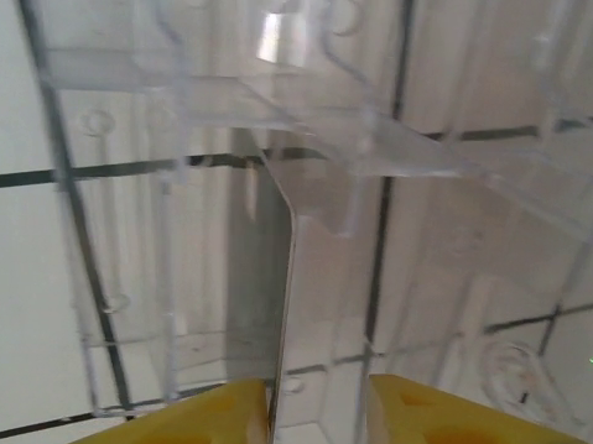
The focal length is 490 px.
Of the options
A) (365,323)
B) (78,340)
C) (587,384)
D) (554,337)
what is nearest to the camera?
(78,340)

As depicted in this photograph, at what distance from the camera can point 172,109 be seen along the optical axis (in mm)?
135

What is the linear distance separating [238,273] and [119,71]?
76 millimetres

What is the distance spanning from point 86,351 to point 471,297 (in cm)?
15.6

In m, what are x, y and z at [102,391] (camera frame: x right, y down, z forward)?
(-0.072, 0.063, 0.181)

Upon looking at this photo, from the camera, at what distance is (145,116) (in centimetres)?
13.4

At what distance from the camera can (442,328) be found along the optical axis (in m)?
0.217

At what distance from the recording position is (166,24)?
0.124m

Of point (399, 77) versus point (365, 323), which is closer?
point (399, 77)

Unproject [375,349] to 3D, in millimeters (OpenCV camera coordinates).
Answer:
(34, 55, 212)

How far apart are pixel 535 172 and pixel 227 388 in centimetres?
15.2

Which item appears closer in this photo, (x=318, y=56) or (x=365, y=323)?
(x=318, y=56)

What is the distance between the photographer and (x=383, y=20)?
139 millimetres

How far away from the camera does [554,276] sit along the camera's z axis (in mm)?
221

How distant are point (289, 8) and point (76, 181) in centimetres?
7.6

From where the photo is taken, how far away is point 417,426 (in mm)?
69

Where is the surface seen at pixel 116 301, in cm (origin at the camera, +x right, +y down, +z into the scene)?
(-5.9, 2.6, 16.2)

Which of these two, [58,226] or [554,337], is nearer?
[58,226]

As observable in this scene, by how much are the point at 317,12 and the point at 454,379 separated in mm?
187

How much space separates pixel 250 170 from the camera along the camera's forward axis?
15.1 cm

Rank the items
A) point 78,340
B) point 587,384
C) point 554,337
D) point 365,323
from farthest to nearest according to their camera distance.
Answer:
point 587,384, point 554,337, point 365,323, point 78,340

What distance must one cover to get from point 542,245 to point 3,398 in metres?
0.217

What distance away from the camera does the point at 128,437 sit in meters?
0.069
